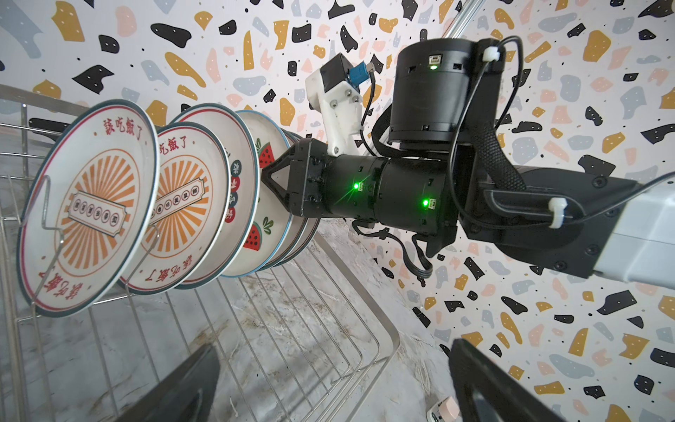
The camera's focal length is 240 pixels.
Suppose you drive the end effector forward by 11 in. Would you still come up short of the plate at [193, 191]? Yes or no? no
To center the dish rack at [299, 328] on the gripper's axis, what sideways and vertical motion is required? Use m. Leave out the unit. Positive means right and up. (-0.050, -0.213)
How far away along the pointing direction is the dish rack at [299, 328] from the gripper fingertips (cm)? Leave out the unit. 19.7
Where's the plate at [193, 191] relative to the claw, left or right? left
